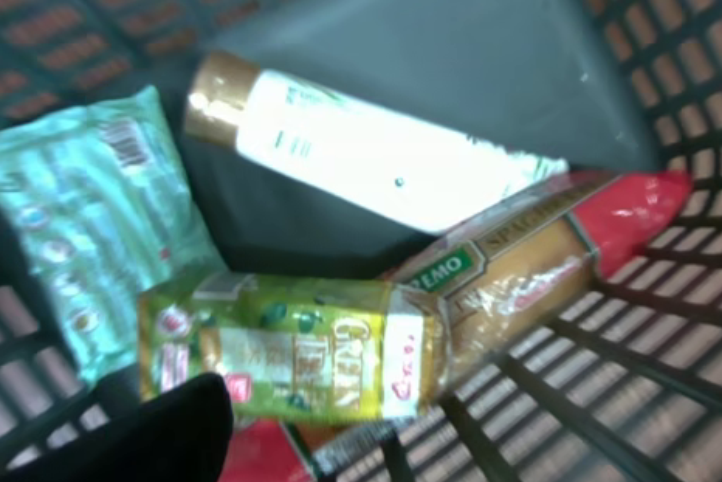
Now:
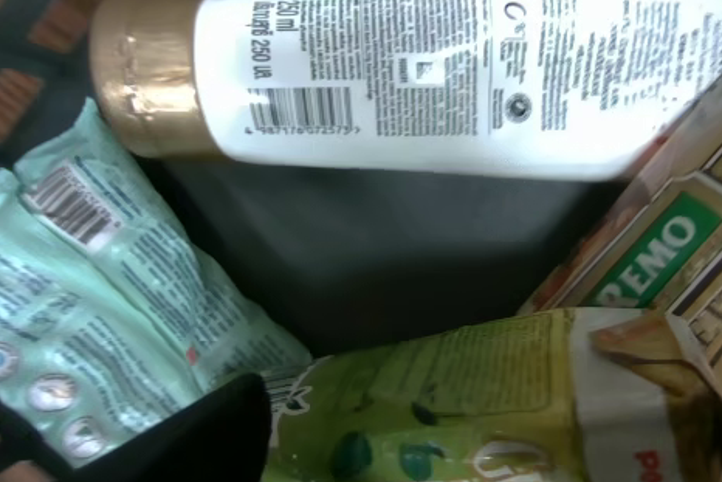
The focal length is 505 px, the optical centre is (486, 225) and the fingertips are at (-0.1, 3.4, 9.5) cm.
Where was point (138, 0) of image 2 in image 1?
[228, 60]
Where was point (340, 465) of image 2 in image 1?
[267, 315]
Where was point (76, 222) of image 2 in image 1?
[125, 154]
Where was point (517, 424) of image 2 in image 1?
[360, 314]
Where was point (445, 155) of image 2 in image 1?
[356, 193]
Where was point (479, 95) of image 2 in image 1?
[384, 170]
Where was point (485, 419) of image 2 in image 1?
[347, 309]
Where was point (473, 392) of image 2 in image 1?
[343, 299]
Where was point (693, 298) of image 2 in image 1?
[451, 294]
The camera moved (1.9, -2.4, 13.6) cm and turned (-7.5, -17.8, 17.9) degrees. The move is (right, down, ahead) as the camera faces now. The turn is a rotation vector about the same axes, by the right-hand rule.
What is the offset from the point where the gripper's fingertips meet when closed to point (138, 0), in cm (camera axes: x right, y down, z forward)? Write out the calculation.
Same point in image 1: (228, 60)
Lens distortion: small
Without the rotation = (228, 60) rotated by (7.5, 17.8, -17.9) degrees = (352, 67)
Parallax in x = 352 − 138 = 214 px
Pixels from centre = 352 − 486 = -134 px
Depth = (focal length × move right − pixels from centre × move ahead) / parallax = (505 × 1.9 − (-134) × 13.6) / 214 = (959.5 − (-1822.4)) / 214 = 2781.9 / 214 = 13.0 cm
Right of the camera ≈ -9.1 cm
Down from the camera ≈ -5.9 cm
Offset = (right, down, depth) − fingertips = (-9.1, -5.9, 13.0) − (-0.1, 3.4, 9.5) = (-9.0, -9.3, 3.5) cm
Would closing now pinch that exact spot? no
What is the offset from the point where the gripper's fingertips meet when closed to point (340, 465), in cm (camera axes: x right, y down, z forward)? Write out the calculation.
Same point in image 1: (267, 315)
Lens distortion: small
Without the rotation = (267, 315) rotated by (7.5, 17.8, -17.9) degrees = (461, 279)
Parallax in y = 279 − 465 = -186 px
Pixels from centre = 279 − 225 = 54 px
Depth = (focal length × move down − pixels from centre × move ahead) / parallax = (505 × (-2.4) − 54 × 13.6) / (-186) = (-1212 − 734.4) / (-186) = -1946.4 / (-186) = 10.5 cm
Right of the camera = (x − centre x) × depth / focal length = (340 − 486) × 10.5 / 505 = -3.0 cm
Down from the camera = (y − centre y) × depth / focal length = (465 − 225) × 10.5 / 505 = 5.0 cm
Offset = (right, down, depth) − fingertips = (-3.0, 5.0, 10.5) − (-0.1, 3.4, 9.5) = (-2.9, 1.6, 1.0) cm
Would closing now pinch that exact spot? no
